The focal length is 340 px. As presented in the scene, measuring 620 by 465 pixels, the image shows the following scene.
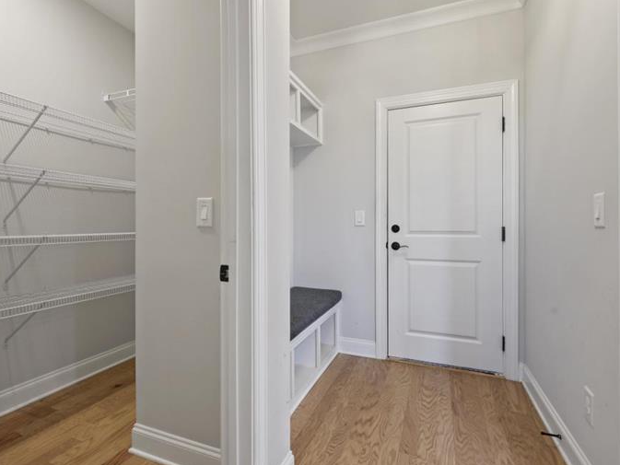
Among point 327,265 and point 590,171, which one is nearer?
point 590,171

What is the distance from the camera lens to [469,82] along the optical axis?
237 centimetres

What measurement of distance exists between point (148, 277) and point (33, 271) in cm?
103

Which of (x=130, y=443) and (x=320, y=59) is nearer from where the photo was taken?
(x=130, y=443)

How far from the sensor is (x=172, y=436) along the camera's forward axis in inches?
55.2

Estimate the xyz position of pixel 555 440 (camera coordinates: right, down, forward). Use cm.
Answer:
(115, 98, 165)

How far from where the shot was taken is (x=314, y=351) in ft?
7.55

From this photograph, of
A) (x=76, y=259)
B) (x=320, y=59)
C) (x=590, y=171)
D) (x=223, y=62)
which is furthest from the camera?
(x=320, y=59)

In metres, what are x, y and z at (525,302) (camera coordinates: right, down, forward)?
(1.39, 0.45, 2.26)

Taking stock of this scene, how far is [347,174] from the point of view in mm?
2652

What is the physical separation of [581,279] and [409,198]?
1.23 m

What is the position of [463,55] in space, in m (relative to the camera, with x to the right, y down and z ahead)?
(1.06, -1.23, 2.38)

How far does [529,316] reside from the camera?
85.7 inches

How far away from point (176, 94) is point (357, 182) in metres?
1.58

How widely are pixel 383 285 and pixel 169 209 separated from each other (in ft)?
5.62

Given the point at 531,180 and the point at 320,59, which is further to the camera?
the point at 320,59

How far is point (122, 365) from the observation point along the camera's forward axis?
240 centimetres

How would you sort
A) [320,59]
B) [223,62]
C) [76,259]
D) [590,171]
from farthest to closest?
[320,59] → [76,259] → [590,171] → [223,62]

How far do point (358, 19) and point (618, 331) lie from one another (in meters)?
2.40

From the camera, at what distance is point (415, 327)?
2512 mm

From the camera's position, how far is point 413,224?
8.23ft

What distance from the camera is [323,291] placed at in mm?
2658

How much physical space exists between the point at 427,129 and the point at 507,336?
1.51 m
